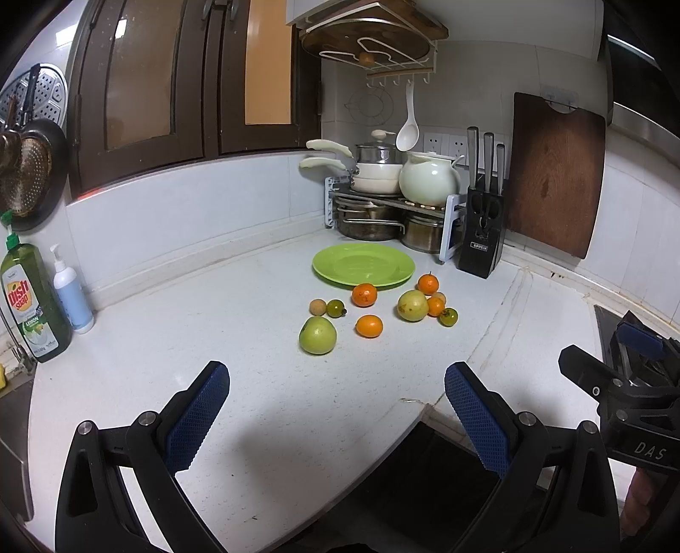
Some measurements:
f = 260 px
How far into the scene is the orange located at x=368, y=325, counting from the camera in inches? 14.3
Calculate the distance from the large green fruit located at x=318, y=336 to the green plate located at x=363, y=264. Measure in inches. 11.6
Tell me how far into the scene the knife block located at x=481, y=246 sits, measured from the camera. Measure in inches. 20.6
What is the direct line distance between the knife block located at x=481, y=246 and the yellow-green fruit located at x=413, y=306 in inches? 11.1
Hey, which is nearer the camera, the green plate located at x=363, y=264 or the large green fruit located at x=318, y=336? large green fruit
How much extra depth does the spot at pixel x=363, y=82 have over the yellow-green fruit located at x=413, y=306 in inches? 9.6
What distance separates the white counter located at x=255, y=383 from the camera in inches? 11.6
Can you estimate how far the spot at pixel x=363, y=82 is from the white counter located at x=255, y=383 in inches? 33.6
